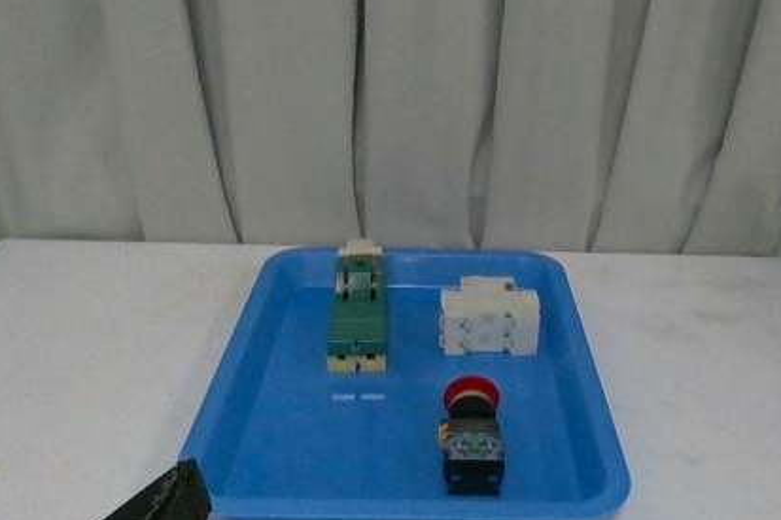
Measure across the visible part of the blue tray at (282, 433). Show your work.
True size ≈ 26.0 cm
Edge pixels: (213, 382), (601, 388)
Size in the image = √((601 - 213)² + (388 - 382)²) = 388 px
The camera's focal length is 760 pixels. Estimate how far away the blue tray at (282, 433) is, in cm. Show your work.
Depth = focal length × true size / size in the image = 760 × 26.0 / 388 = 50.9 cm
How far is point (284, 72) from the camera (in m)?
0.641
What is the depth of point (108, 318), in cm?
63.5
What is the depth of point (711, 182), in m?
0.703
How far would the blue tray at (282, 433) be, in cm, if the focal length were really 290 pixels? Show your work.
Depth = focal length × true size / size in the image = 290 × 26.0 / 388 = 19.4 cm
